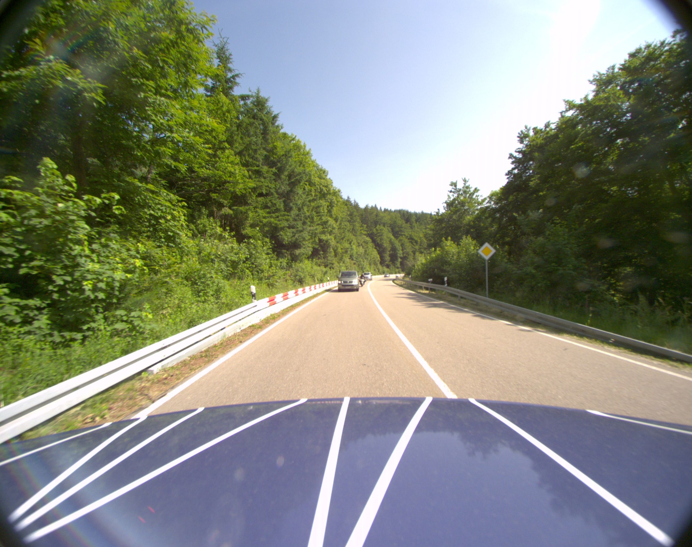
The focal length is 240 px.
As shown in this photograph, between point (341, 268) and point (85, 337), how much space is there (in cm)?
4397

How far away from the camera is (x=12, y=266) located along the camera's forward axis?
159 inches

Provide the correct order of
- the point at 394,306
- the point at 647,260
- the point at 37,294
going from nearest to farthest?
the point at 37,294 → the point at 394,306 → the point at 647,260

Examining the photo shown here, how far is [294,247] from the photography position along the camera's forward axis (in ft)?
87.4

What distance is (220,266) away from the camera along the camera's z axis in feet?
38.3

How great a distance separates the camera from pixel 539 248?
11.1 metres

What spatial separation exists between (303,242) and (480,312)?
21786 millimetres

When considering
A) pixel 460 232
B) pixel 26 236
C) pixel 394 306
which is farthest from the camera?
pixel 460 232

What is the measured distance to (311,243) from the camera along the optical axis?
98.3 feet

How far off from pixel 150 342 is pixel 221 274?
6393mm

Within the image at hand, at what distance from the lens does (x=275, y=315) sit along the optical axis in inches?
388

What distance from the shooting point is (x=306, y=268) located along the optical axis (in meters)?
29.1

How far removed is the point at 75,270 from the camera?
15.3 feet

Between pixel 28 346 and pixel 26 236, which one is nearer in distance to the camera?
pixel 28 346

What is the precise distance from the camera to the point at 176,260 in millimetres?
8810

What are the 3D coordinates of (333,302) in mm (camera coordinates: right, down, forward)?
(-801, 1548, 14269)

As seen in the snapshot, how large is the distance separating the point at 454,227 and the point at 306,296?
5243 centimetres

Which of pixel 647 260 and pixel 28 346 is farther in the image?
pixel 647 260

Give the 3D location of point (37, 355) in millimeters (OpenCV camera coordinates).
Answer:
(-5194, 1317, 4070)

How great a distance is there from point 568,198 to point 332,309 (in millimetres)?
16351

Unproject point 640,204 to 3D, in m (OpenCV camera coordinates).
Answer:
(14.89, -3.63, 12.34)

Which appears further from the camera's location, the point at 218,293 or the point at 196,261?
the point at 196,261

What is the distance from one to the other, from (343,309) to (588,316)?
9.77 meters
